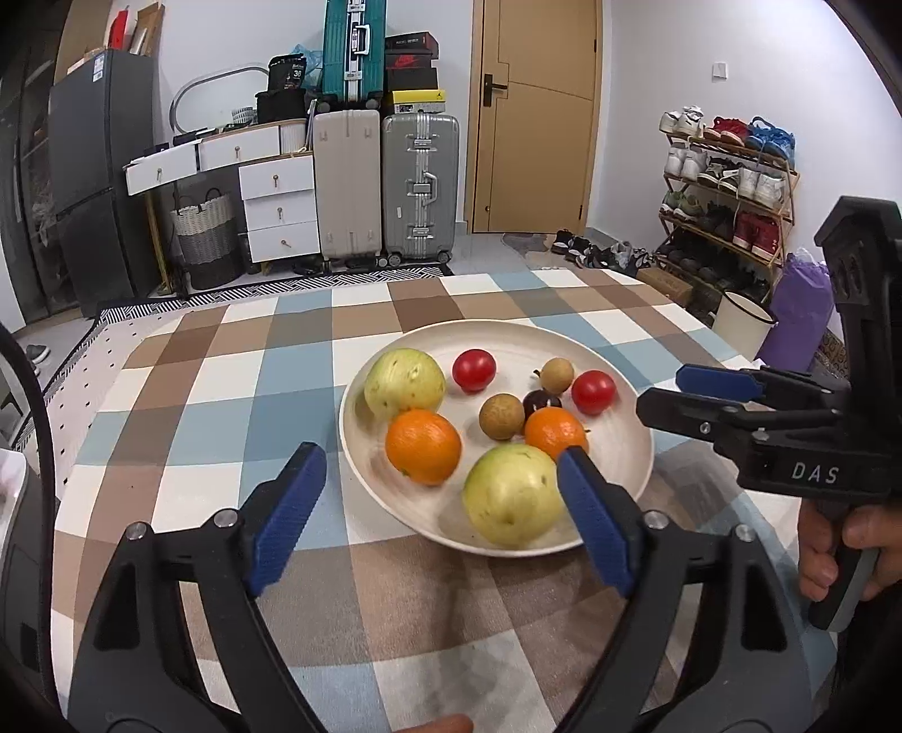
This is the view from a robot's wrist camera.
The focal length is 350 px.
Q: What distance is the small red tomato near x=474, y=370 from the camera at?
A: about 23.2 centimetres
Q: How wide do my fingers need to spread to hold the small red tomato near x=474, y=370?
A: about 3.0 centimetres
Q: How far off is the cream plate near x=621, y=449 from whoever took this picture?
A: about 19.7 centimetres
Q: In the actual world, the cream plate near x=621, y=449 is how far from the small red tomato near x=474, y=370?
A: about 11.3 centimetres
